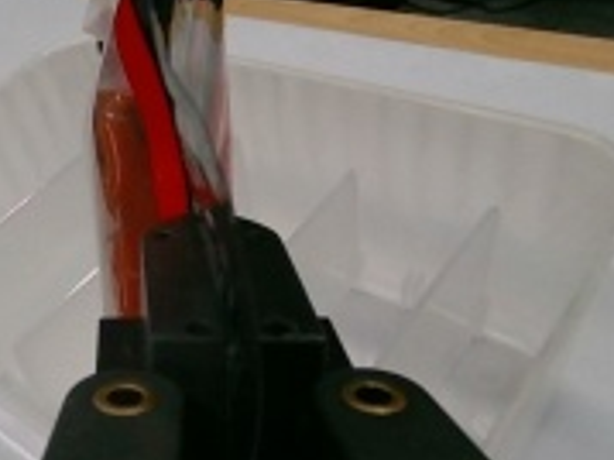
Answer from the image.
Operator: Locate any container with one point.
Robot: (519,166)
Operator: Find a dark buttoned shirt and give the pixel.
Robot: I'd need a view that shows the dark buttoned shirt, and this one doesn't.
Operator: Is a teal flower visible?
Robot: No.
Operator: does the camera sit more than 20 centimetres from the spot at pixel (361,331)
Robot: Yes.
